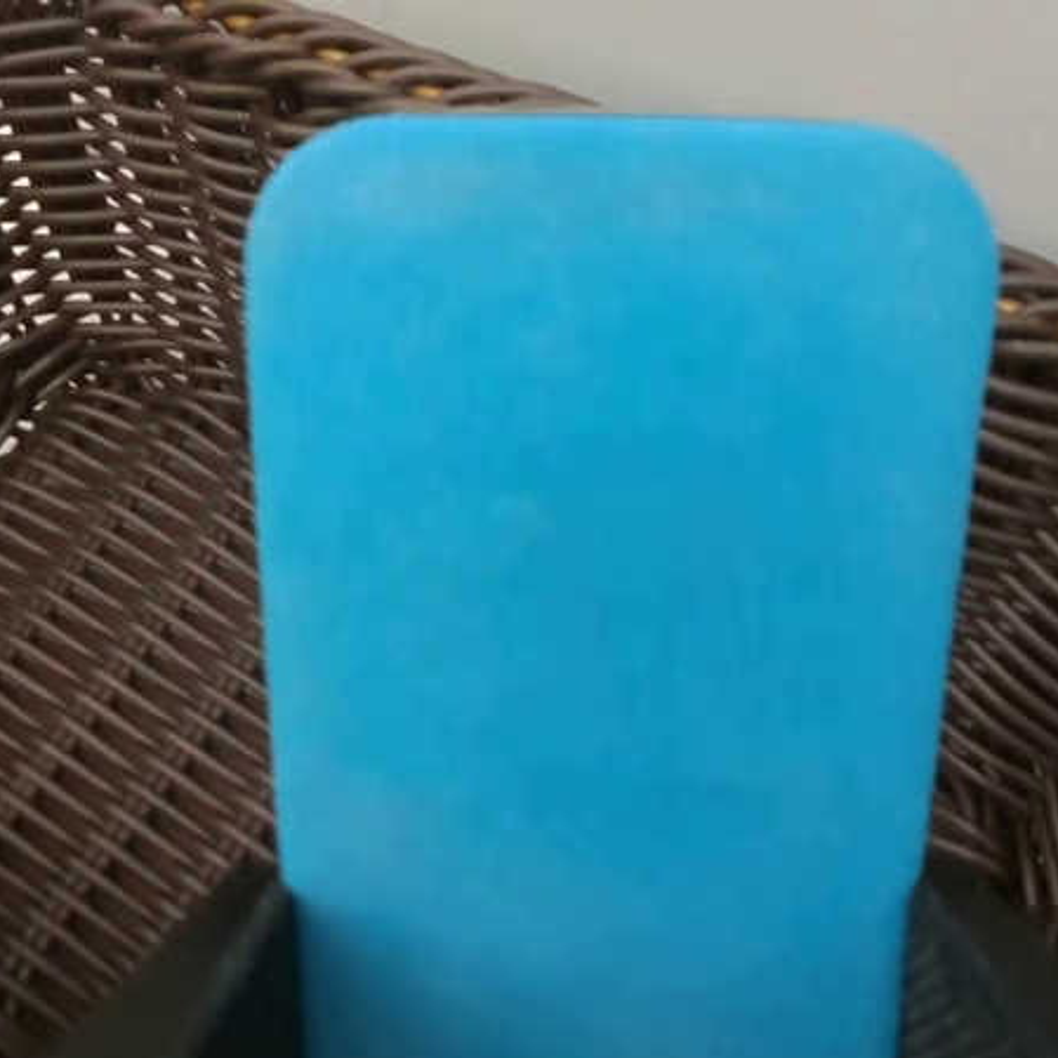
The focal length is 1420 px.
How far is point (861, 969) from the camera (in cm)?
10.9
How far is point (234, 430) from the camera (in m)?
0.309
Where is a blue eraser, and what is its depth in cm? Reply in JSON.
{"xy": [618, 587], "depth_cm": 10.0}
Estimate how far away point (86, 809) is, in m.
0.272
